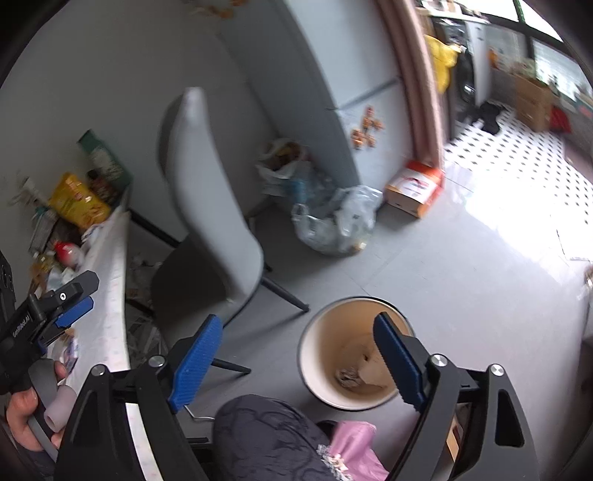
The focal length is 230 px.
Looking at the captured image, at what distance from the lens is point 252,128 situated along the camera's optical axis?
3.421 feet

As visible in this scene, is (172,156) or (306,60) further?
(306,60)

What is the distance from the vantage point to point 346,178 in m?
0.94

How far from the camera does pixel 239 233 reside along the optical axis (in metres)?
0.55

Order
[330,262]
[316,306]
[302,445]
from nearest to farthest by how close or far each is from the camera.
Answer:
[302,445] < [316,306] < [330,262]

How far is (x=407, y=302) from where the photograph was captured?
78.4cm

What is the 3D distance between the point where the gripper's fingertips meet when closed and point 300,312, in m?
0.85

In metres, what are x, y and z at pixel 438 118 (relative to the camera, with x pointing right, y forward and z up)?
(0.641, 0.747, 0.612)

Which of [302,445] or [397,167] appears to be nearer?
[302,445]

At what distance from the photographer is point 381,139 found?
2.721 feet

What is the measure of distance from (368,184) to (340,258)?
1.169 feet

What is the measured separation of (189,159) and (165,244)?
3.228 ft

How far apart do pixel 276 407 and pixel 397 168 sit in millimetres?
1099

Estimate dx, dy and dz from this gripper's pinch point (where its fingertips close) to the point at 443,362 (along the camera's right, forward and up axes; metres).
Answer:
(0.055, -0.062, -0.005)

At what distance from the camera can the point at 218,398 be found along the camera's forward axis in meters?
0.85

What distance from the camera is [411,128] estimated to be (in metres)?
0.90

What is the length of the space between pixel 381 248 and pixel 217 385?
3.233 ft

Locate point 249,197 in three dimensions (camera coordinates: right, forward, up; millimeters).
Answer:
(-275, 1281, 325)

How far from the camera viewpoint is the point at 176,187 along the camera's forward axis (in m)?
0.35

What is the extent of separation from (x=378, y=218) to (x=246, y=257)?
724 mm

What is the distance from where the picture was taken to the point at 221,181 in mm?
475

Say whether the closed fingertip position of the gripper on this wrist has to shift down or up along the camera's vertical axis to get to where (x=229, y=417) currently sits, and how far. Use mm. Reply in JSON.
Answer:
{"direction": "down", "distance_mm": 235}

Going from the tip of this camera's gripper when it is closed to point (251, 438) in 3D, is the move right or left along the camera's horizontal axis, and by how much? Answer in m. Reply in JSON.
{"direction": "left", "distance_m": 0.069}

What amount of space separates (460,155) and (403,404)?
1.38 metres

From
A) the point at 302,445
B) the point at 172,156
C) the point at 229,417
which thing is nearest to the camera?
the point at 302,445

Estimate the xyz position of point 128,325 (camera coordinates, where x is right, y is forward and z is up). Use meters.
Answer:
(-1.169, 1.212, -0.503)

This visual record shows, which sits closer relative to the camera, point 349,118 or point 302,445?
point 302,445
